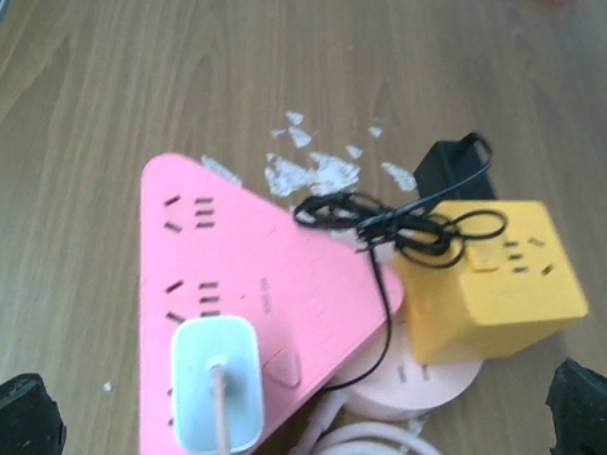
Let me know the depth of the spot at (227,28). No need to be exact. Don't use digits. -> thirty-eight centimetres
Along the viewing direction, how far away is the spot at (451,6)? No need to be exact. Don't use digits. -> forty-seven centimetres
How far is the spot at (508,238) away from the spot at (591,367)? No need to be exact. Don't use digits. -> fourteen centimetres
Let me know the depth of the spot at (591,367). No need to be exact. Don't use digits. -> thirty-two centimetres
